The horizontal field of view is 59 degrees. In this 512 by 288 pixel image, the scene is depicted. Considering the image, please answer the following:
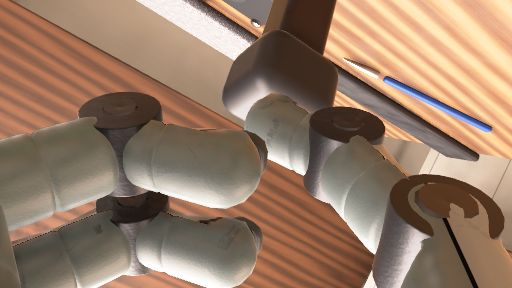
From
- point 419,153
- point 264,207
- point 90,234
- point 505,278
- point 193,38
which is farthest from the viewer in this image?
point 419,153

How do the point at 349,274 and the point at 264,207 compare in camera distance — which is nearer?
the point at 264,207

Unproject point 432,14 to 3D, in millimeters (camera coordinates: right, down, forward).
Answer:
(180, -132, 459)

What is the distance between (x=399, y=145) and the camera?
7.731 ft

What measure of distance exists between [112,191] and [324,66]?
0.101 meters

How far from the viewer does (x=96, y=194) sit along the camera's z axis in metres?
0.086

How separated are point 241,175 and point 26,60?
147.9 centimetres

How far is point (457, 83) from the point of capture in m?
0.594

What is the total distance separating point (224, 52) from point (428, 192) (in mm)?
947

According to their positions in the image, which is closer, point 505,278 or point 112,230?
point 505,278

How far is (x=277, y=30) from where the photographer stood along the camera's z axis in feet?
0.534

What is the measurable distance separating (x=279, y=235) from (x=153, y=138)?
172.1 cm

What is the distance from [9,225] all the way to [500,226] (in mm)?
84

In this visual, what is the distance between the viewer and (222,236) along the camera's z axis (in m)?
0.094

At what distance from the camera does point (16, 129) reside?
4.518 ft

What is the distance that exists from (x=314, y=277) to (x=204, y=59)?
3.343 ft

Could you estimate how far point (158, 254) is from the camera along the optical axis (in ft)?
0.316

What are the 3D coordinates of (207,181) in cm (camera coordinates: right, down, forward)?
(-0.9, 0.7, 8.0)

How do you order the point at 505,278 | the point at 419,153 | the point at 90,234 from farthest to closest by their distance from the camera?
the point at 419,153 > the point at 90,234 > the point at 505,278

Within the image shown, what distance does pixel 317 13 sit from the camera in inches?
7.20

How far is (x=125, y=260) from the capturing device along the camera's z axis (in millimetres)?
97

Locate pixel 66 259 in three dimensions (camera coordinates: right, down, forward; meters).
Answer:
(-0.038, 0.023, 0.089)

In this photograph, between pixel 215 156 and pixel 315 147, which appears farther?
pixel 315 147
